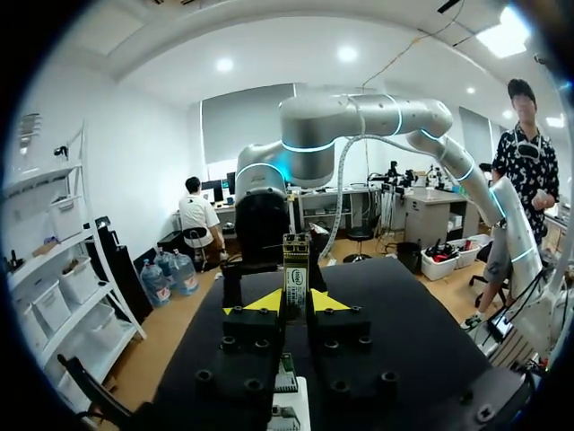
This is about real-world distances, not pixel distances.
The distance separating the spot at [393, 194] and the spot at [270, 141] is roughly 197 cm.
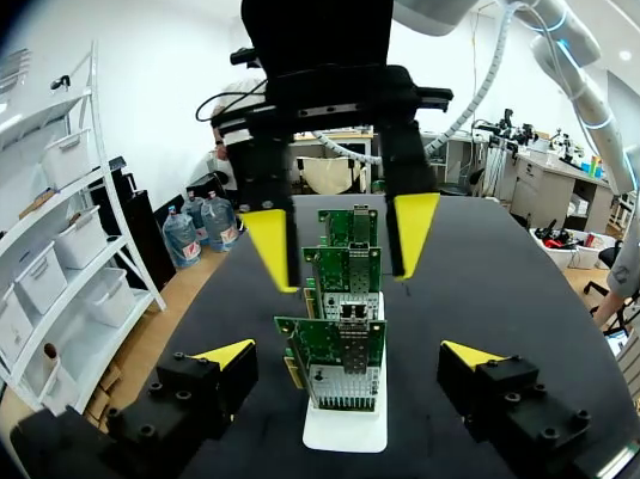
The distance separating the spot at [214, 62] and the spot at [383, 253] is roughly 323 cm.
